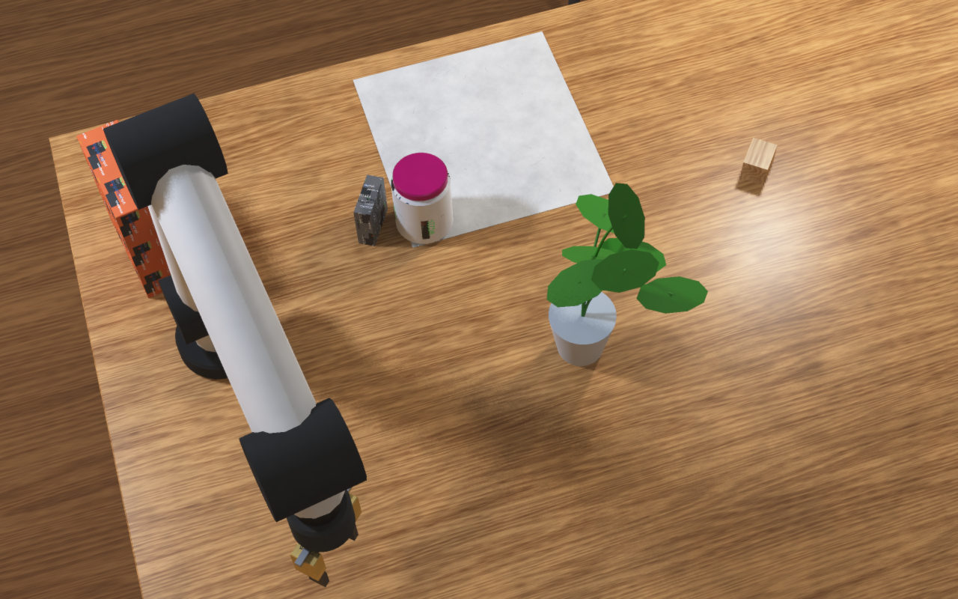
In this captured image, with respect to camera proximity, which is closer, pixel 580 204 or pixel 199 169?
pixel 199 169

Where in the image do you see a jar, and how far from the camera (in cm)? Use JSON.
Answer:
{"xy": [422, 198], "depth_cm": 208.6}

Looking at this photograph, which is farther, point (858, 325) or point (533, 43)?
point (533, 43)

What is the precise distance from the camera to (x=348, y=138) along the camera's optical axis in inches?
90.52

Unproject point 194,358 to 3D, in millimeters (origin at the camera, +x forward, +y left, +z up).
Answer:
(2049, 406, -84)

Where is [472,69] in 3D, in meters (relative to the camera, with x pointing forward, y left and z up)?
(2.369, 0.010, 0.379)

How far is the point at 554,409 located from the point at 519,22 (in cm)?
73.8

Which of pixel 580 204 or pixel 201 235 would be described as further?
pixel 580 204

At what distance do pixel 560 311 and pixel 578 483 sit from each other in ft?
0.792

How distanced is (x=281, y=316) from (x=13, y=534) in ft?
3.425

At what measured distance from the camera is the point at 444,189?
2.106m

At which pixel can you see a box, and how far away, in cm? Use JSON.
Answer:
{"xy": [370, 210], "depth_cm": 212.2}

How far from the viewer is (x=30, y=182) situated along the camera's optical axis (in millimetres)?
3300

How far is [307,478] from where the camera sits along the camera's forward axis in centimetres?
150.3

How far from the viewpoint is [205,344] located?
203.9 centimetres

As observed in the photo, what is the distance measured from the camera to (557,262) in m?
2.164

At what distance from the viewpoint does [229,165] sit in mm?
2277

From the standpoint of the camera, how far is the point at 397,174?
210.2 centimetres

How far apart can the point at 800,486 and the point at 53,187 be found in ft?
6.581
